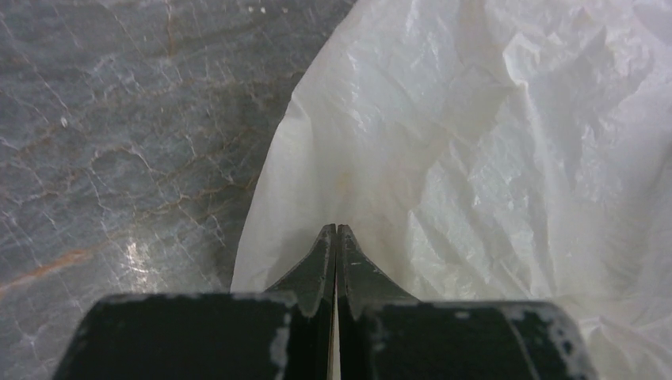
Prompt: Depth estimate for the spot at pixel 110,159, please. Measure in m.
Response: about 0.169 meters

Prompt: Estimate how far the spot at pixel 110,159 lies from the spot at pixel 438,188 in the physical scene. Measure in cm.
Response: about 16.5 centimeters

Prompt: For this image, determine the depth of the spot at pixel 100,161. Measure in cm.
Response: about 16.7 centimeters

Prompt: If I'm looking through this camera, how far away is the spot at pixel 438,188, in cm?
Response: about 17.8 centimeters

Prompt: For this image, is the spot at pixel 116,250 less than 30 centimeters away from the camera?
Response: yes

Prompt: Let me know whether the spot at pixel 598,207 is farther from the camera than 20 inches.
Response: no

